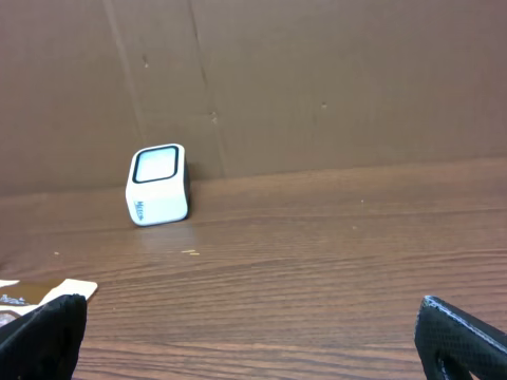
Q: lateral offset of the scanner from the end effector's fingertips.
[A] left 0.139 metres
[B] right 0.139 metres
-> A
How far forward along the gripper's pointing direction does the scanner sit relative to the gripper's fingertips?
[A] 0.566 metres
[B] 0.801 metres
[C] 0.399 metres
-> C
